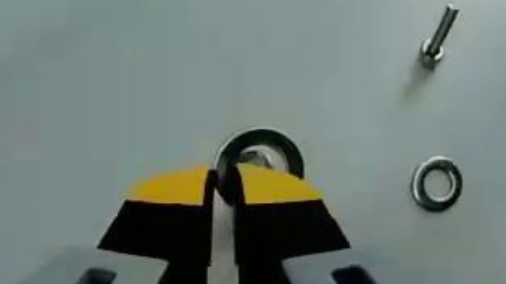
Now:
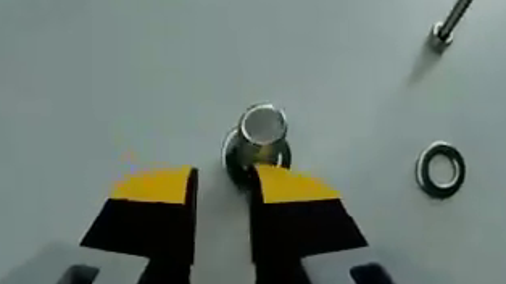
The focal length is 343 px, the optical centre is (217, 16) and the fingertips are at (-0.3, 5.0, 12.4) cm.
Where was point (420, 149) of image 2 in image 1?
[416, 165]
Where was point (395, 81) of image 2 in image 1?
[387, 100]
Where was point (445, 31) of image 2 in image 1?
[434, 48]
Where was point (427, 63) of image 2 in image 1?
[419, 80]
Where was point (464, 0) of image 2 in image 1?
[448, 18]
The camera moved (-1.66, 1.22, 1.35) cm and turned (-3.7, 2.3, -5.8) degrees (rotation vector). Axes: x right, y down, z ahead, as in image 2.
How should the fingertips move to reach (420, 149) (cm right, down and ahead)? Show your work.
Match in image 1: (416, 165)
Lens distortion: too large to triangulate
Depth ≈ 17.0 cm
Right of the camera ≈ 12.4 cm
Down from the camera ≈ 8.0 cm
From the fingertips = (right, down, depth) - fingertips = (12.4, 8.0, 17.0) - (-0.3, 5.0, 12.4) = (12.7, 3.0, 4.6) cm
Between the fingers? no
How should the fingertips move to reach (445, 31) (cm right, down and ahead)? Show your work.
Match in image 1: (434, 48)
Lens distortion: too large to triangulate
Depth ≈ 20.2 cm
Right of the camera ≈ 16.0 cm
Down from the camera ≈ 1.0 cm
From the fingertips = (right, down, depth) - fingertips = (16.0, 1.0, 20.2) - (-0.3, 5.0, 12.4) = (16.3, -4.0, 7.8) cm
Between the fingers? no
